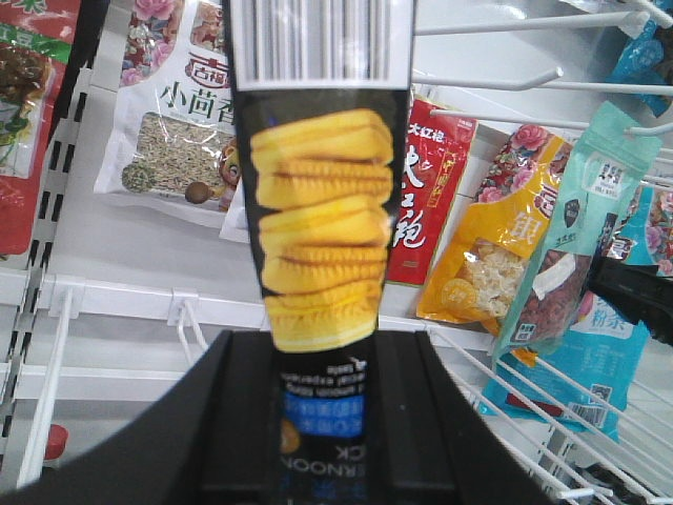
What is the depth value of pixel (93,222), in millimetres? 499
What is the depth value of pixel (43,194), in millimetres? 479
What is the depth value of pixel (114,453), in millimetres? 70
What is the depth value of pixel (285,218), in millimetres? 86
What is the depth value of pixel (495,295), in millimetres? 677
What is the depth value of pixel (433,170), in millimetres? 587
